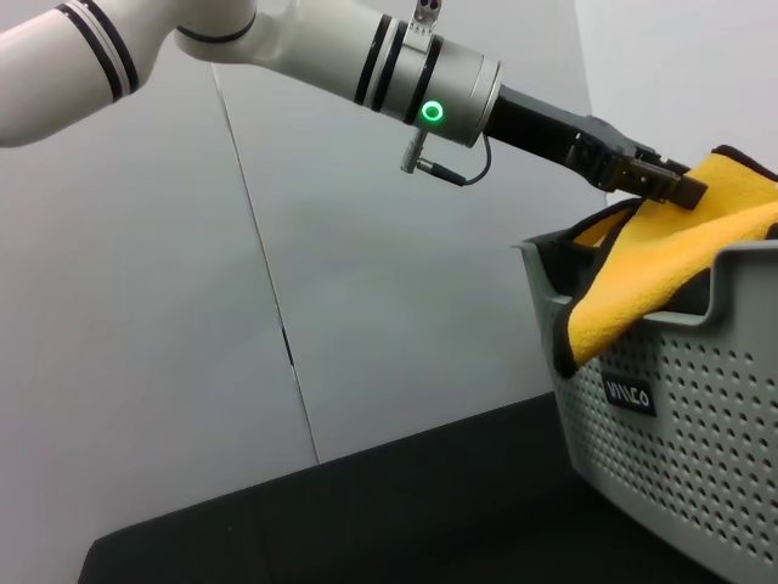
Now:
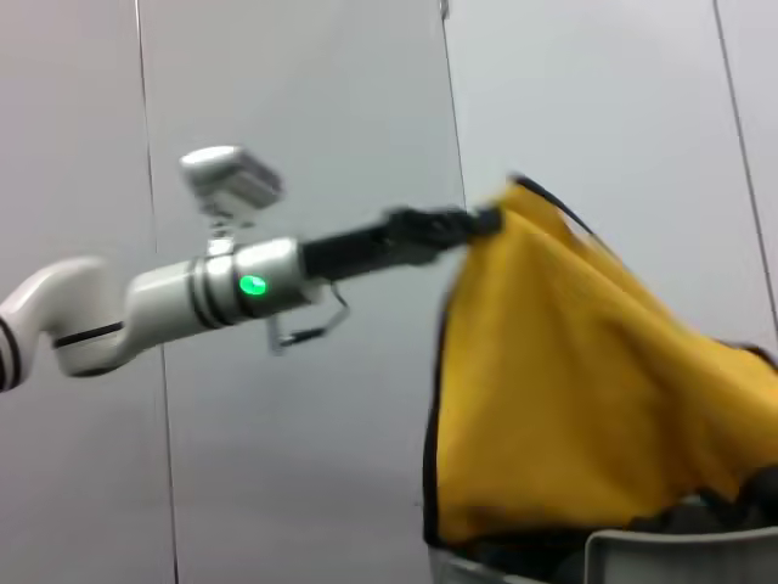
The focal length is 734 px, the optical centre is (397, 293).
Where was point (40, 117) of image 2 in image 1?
out of view
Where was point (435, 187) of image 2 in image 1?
out of view
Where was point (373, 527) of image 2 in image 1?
[474, 277]
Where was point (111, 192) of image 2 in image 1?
out of view
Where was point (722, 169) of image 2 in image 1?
out of view
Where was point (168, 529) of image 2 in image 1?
[270, 299]
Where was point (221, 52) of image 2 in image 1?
out of view
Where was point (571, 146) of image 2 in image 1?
out of view
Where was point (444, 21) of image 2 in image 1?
out of view
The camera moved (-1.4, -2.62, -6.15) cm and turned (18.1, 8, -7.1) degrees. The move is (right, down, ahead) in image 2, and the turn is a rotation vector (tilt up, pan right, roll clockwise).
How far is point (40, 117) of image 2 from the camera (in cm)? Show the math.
Same point in image 1: out of view, so can't triangulate
Estimated depth: about 76.2 cm
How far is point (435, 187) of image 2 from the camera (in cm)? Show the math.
Same point in image 1: out of view, so can't triangulate
Estimated depth: about 97.3 cm
